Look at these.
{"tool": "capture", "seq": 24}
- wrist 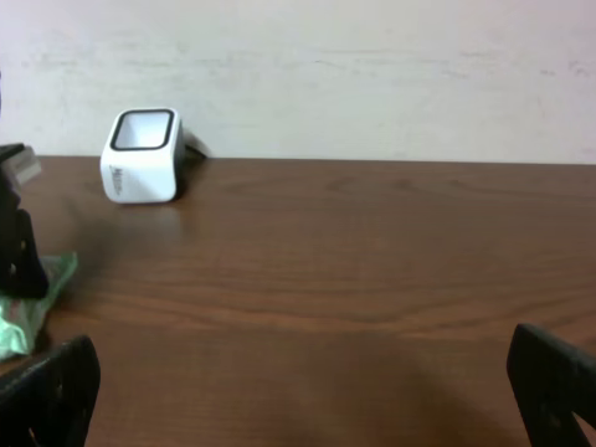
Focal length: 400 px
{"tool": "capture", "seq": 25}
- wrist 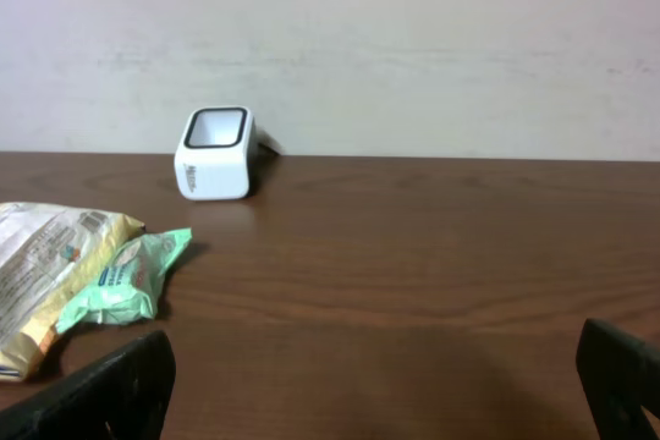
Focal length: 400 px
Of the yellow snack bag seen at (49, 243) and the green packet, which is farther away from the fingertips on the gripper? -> the yellow snack bag
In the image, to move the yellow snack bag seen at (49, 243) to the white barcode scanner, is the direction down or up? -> up
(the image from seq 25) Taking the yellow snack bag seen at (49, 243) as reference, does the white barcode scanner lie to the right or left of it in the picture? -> right
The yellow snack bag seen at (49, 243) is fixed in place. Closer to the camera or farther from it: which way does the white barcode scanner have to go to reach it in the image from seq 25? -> closer
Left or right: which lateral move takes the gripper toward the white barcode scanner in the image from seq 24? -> left
